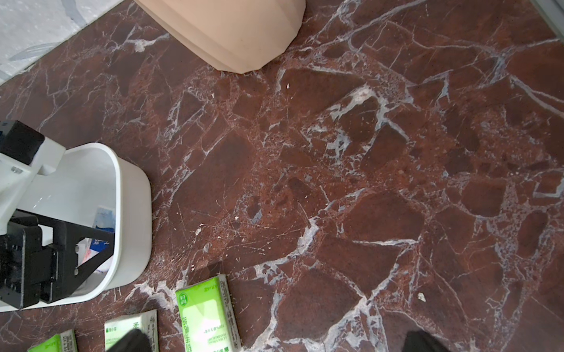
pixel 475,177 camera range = 254 mm
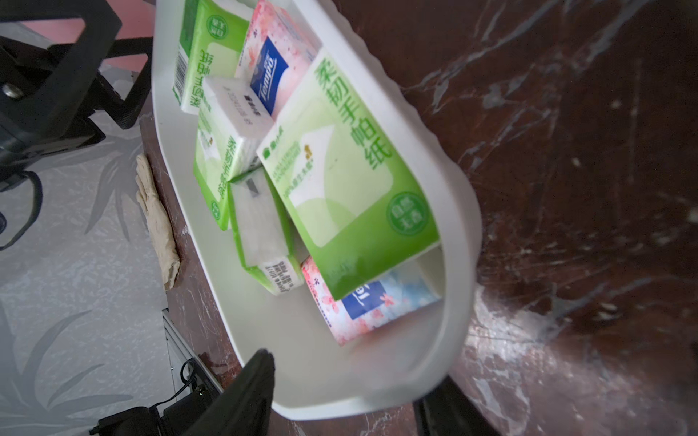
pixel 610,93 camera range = 80 mm
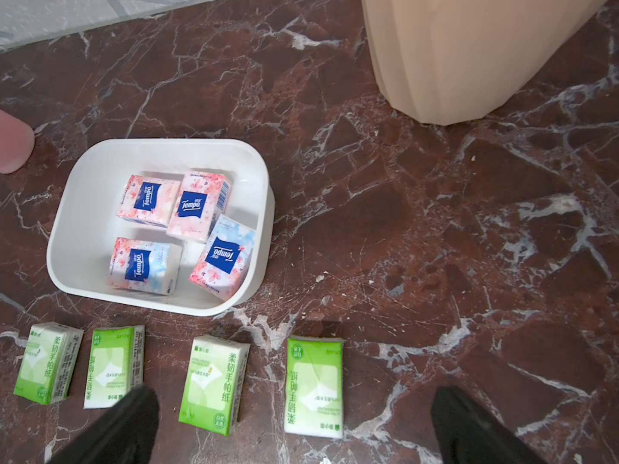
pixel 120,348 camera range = 300 mm
